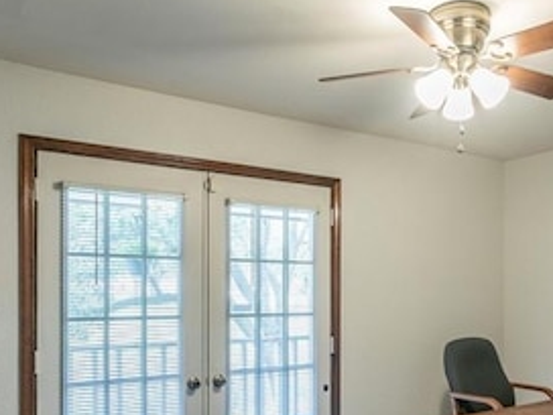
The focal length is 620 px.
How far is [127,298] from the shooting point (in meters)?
3.21

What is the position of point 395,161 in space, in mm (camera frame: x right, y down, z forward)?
(824, -304, 4196)

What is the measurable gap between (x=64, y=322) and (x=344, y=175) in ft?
6.05

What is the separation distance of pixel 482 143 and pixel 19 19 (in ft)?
9.34

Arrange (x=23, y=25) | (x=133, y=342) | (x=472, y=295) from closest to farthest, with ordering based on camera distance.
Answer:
(x=23, y=25) → (x=133, y=342) → (x=472, y=295)

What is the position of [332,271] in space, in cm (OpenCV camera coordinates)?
(36, 40, 382)

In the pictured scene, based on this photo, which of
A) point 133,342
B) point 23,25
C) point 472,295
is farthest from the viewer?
point 472,295

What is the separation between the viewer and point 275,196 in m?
3.70

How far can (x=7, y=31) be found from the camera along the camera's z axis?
278 cm

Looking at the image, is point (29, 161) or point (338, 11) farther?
point (29, 161)

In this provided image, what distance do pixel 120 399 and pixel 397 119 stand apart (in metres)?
2.19

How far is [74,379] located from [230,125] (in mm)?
1570

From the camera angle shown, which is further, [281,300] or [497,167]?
[497,167]

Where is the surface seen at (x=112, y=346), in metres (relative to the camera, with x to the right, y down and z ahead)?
(-0.78, 0.70, 3.15)

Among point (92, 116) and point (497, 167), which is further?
point (497, 167)

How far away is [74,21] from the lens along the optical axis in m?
2.63

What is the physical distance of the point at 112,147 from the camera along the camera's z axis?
3.29 meters

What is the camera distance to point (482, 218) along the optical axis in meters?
4.53

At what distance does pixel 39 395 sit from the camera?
9.85ft

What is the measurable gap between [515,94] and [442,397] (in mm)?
2179

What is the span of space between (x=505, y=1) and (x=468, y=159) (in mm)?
2471

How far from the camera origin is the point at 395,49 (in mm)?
2666

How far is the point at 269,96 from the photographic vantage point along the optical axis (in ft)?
11.2
